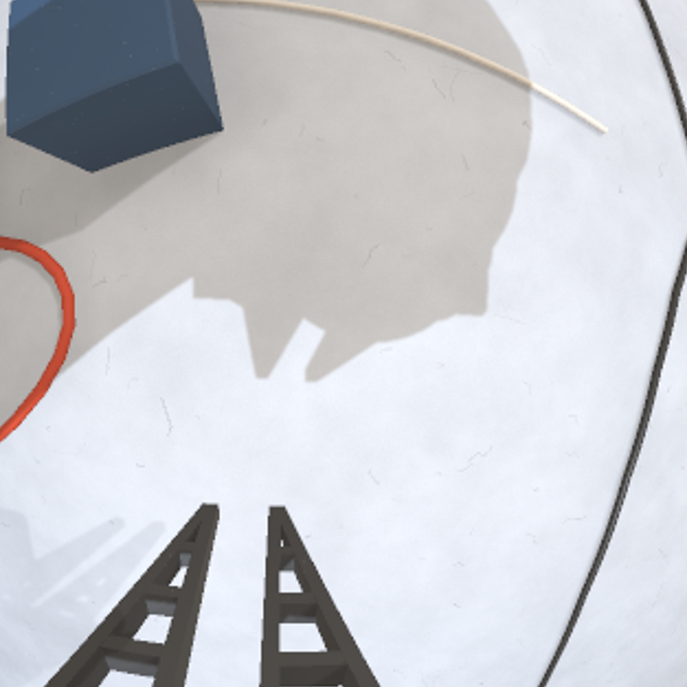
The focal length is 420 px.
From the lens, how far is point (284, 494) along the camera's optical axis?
0.173 m

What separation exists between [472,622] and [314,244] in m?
0.210

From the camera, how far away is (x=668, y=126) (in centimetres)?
16.0

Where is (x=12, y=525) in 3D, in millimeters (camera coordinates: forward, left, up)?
(169, 182, -106)

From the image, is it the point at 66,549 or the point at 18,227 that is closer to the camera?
the point at 18,227

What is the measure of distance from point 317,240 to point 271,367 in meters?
0.053

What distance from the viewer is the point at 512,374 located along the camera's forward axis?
0.561ft

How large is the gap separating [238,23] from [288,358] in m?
0.149

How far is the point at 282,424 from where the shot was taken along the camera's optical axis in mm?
168

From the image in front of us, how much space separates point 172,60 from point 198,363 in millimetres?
113

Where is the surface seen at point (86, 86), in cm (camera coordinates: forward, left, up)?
(8.8, 7.1, 7.4)

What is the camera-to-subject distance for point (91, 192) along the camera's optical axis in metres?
0.149

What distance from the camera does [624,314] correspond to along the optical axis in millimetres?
171

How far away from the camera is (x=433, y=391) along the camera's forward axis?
0.557 feet

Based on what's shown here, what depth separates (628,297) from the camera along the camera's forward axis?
17.0cm
